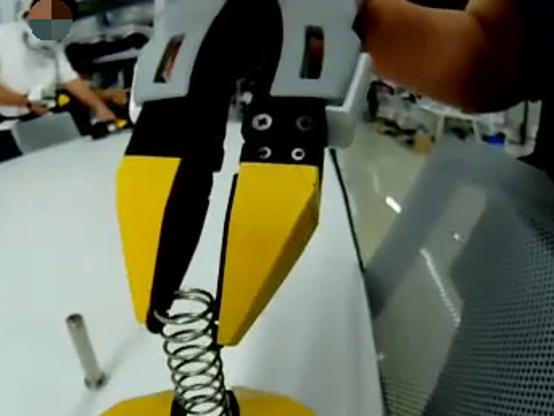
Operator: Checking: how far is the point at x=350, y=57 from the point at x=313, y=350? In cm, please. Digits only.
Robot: 21.0
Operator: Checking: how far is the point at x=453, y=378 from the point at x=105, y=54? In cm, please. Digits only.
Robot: 266.7
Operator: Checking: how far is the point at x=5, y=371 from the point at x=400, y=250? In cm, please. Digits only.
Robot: 36.8
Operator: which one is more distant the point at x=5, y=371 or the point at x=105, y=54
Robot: point at x=105, y=54
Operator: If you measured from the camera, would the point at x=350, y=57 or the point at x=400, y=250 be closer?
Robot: point at x=350, y=57
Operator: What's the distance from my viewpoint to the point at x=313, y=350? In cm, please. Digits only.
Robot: 24.2
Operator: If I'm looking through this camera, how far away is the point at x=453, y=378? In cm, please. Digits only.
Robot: 19.7
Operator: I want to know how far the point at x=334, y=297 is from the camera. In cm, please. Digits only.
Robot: 31.0
